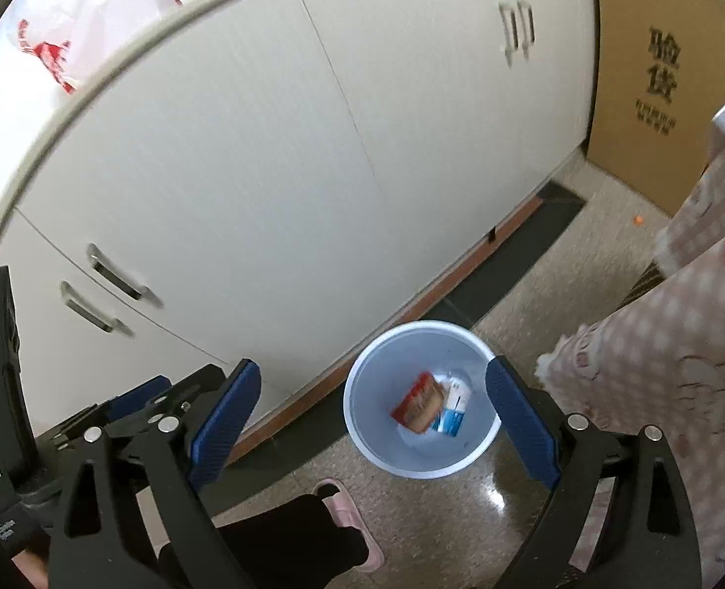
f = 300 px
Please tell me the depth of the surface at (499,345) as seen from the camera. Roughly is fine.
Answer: About 68 cm
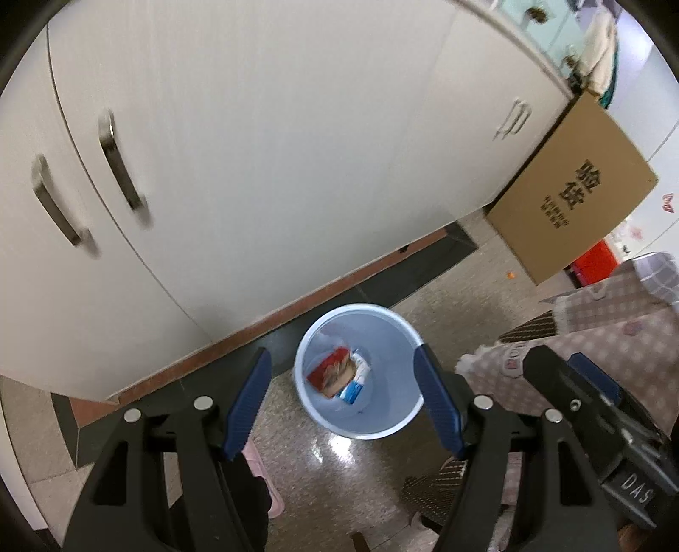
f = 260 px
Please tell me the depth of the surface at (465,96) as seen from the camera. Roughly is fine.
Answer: About 31 cm
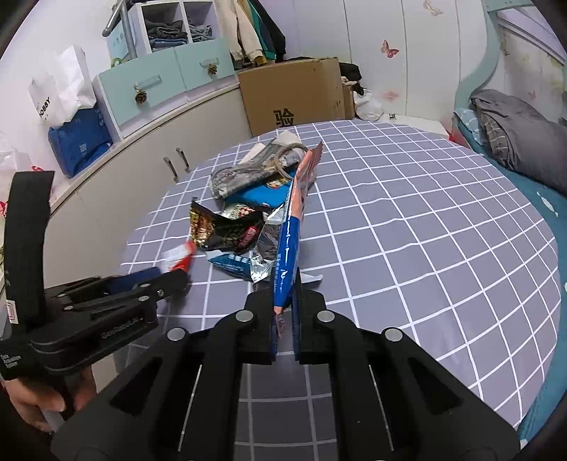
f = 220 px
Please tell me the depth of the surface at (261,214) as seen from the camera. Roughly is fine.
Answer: About 20 cm
